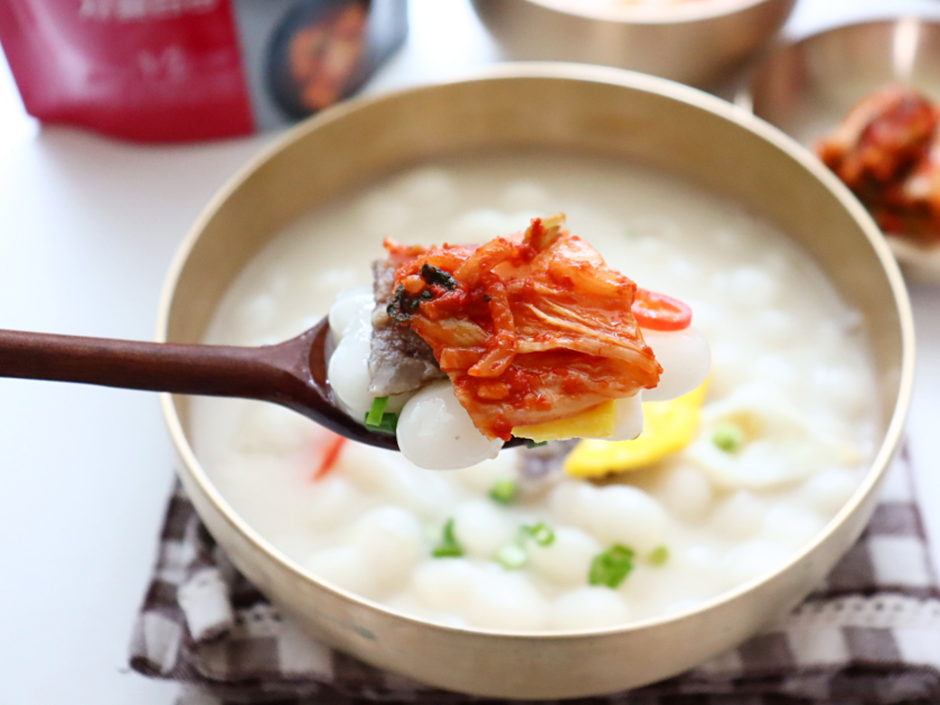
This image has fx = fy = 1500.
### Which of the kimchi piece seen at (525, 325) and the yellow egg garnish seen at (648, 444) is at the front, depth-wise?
The nearer one is the kimchi piece.

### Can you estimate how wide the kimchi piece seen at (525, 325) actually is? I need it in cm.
That'd be about 4.0 centimeters.

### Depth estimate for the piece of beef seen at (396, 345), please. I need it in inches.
Depth: 10.7 inches.

